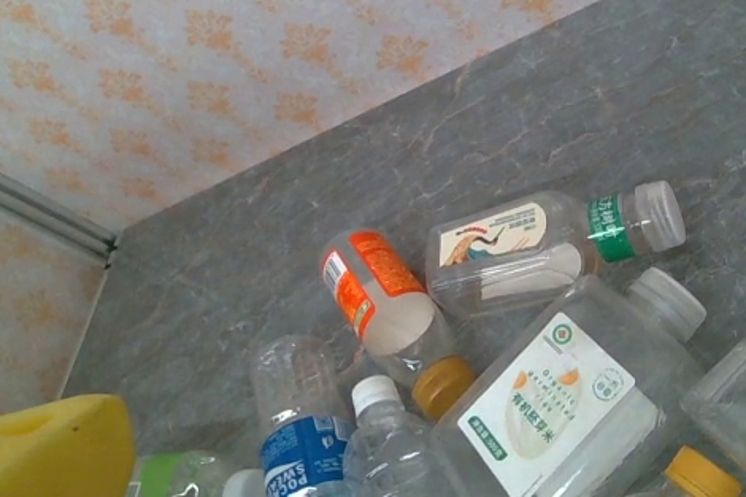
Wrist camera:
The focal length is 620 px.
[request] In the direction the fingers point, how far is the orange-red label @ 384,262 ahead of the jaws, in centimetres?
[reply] 31.3 cm
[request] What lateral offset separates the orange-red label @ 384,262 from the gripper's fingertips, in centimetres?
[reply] Left: 3.9 cm
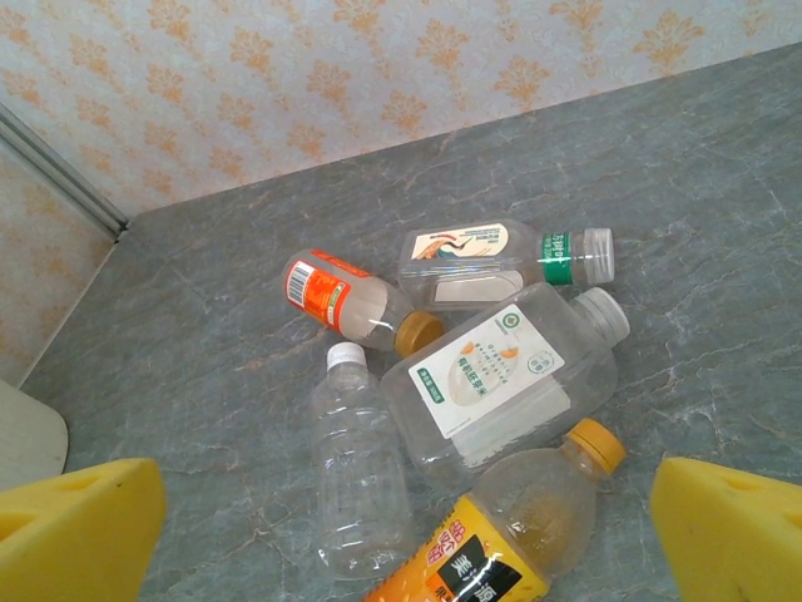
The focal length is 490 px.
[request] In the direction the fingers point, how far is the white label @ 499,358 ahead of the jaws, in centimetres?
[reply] 19.9 cm
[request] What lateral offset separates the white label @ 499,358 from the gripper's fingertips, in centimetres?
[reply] Right: 6.0 cm
